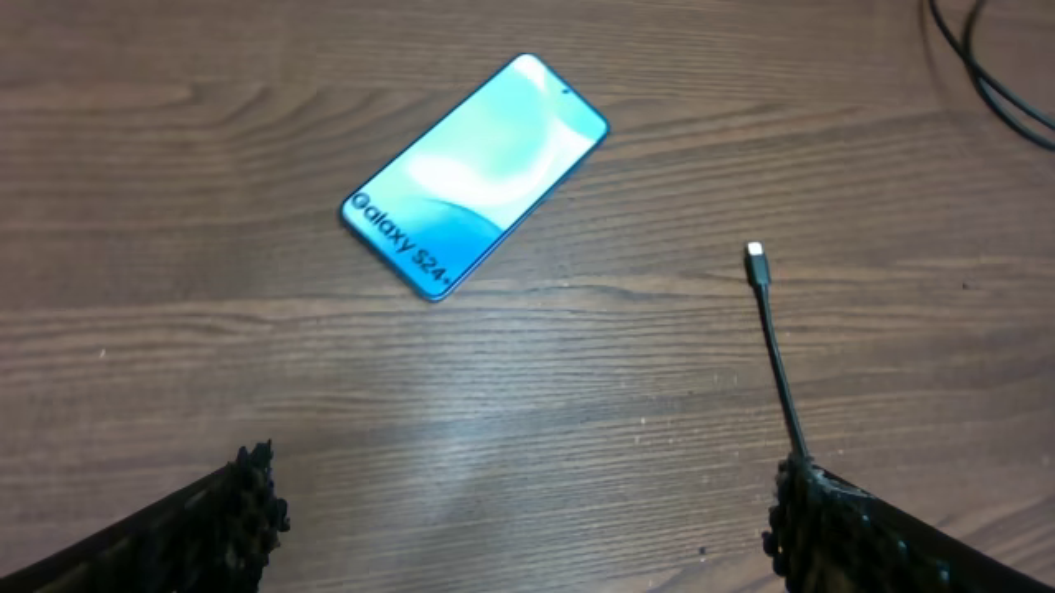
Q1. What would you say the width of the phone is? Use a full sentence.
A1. The real width of the phone is roughly 7.2 centimeters.

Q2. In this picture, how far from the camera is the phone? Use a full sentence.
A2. Along the camera's viewing axis, the phone is 29.8 centimeters out.

